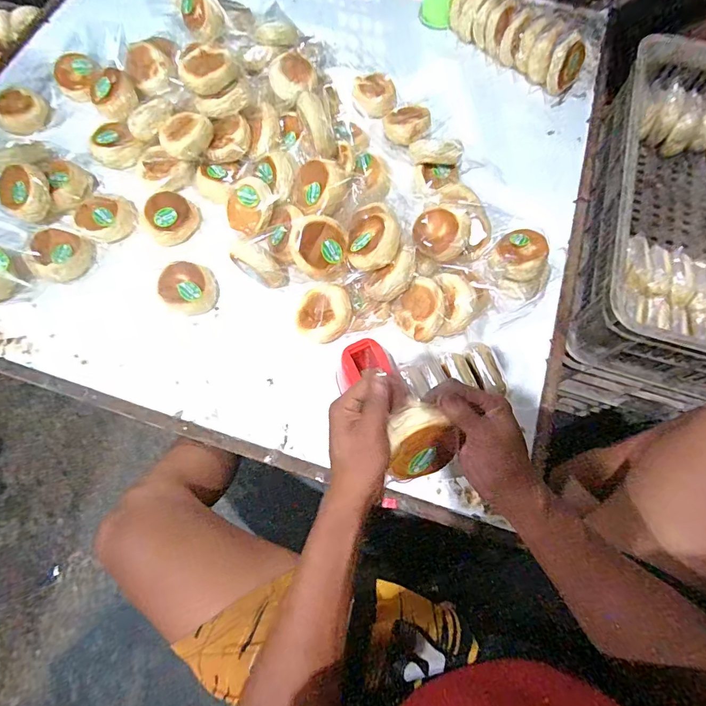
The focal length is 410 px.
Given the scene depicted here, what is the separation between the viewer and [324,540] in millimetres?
359

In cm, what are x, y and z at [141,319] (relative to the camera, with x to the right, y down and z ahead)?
(-35.3, -5.6, 68.1)

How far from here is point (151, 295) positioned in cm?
69.0

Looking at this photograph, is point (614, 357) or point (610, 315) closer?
point (610, 315)

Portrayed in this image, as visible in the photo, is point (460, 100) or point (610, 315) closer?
point (610, 315)

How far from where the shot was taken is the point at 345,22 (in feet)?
3.083

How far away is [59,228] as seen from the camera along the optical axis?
672mm

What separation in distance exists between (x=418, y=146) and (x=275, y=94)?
0.915ft

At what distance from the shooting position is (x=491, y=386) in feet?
1.843

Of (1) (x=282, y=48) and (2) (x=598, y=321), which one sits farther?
(1) (x=282, y=48)

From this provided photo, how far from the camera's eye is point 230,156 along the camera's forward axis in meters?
0.738

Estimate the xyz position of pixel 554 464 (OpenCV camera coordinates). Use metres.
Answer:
(0.305, 0.169, 0.617)

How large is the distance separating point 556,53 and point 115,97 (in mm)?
868

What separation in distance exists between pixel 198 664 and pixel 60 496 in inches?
22.55

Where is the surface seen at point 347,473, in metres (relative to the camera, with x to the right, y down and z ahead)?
(-0.005, 0.107, 0.362)

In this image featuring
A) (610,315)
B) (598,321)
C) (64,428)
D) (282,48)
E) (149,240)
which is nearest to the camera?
(610,315)

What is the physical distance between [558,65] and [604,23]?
0.283 metres

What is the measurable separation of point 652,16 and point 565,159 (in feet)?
1.364

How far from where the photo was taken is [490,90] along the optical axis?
0.891 metres

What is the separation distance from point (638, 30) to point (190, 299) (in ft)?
3.660

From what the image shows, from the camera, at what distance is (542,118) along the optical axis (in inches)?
33.18

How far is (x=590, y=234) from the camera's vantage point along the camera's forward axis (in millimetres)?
727

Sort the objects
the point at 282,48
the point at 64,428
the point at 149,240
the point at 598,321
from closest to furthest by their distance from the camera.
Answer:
1. the point at 598,321
2. the point at 149,240
3. the point at 282,48
4. the point at 64,428
